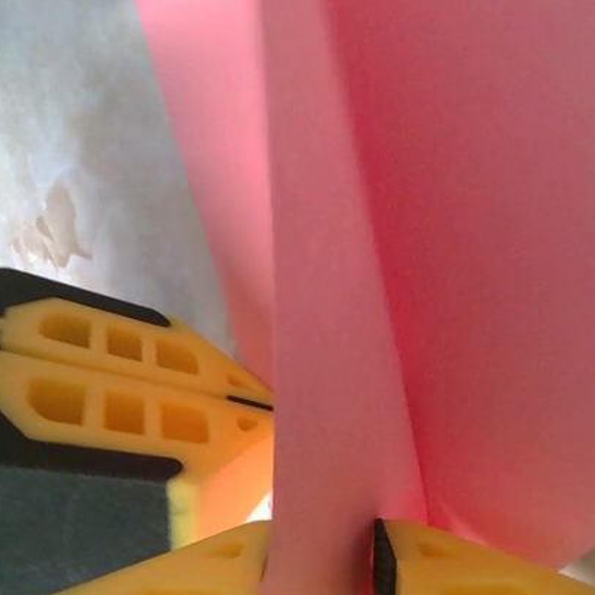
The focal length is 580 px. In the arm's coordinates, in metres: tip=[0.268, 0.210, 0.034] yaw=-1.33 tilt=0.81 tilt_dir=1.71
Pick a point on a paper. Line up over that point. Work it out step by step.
Paper: pixel (489, 267)
Spot straight below the gripper: (332, 548)
Gap right in the picture ≈ 0.010 m
Gap up in the picture ≈ 0.045 m
Picture right, in the arm's axes = (cos(yaw), sin(yaw)) = (cos(-1.33), sin(-1.33)) = (0.238, -0.971)
Picture up, in the arm's axes = (-sin(yaw), cos(yaw)) = (0.971, 0.238)
Move = gap right · picture right + gap up · picture up = 0.010 · (0.238, -0.971) + 0.045 · (0.971, 0.238) = (0.046, 0.001) m
New position = tip + move = (0.268, 0.210) + (0.046, 0.001) = (0.314, 0.211) m
Distance to move = √(0.046² + 0.001²) = 0.046 m
Lined up to begin with (within 0.02 m)? 0.046 ≥ 0.02, so no
